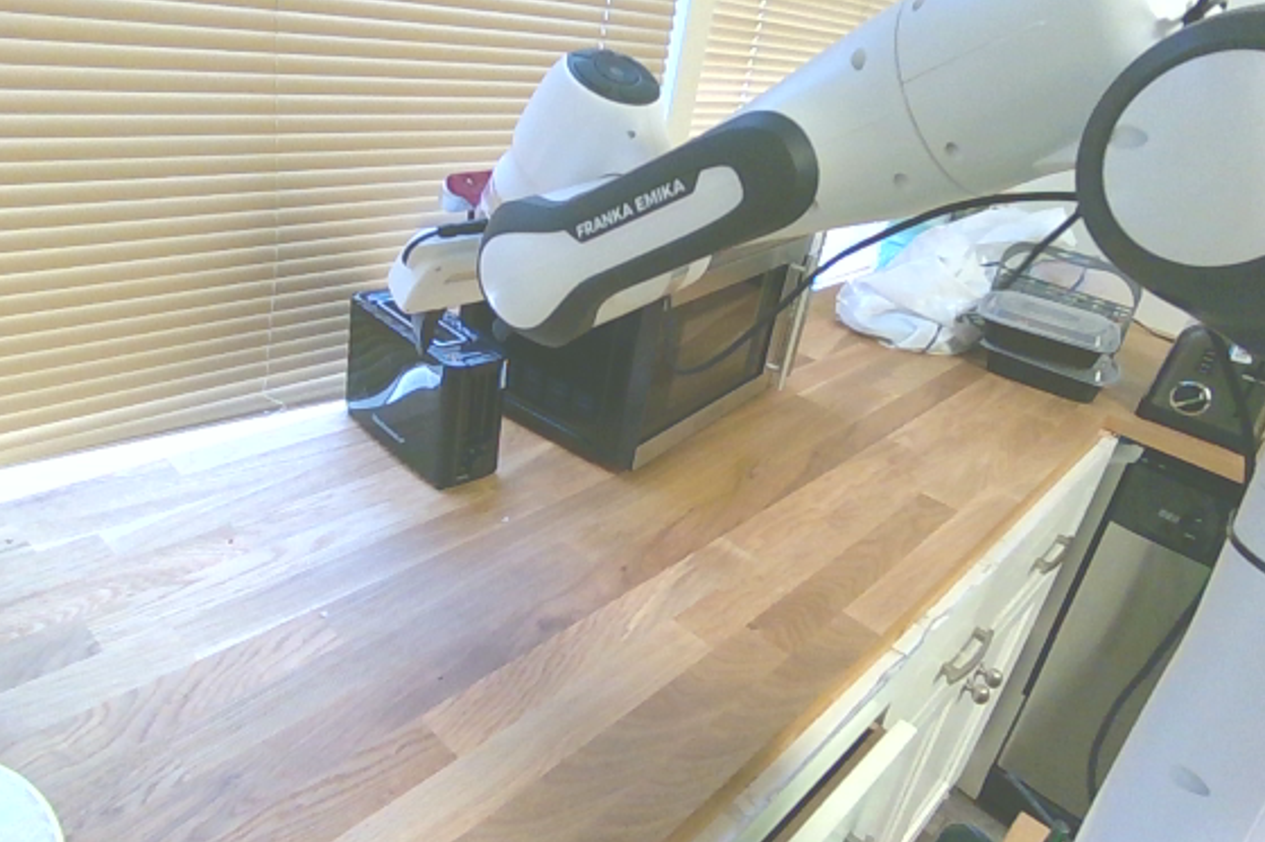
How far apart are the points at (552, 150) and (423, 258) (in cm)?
14.2
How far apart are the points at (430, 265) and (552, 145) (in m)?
0.14
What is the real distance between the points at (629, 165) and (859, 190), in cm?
20.5
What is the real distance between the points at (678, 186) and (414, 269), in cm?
29.2
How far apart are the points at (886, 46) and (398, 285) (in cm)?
42.8
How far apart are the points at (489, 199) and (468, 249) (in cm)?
4.3
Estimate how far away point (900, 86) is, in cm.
42.3
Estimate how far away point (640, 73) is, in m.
0.62
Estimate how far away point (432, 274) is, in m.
0.70
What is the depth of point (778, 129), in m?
0.45
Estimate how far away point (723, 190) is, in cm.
46.8
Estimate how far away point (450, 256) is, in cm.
69.8
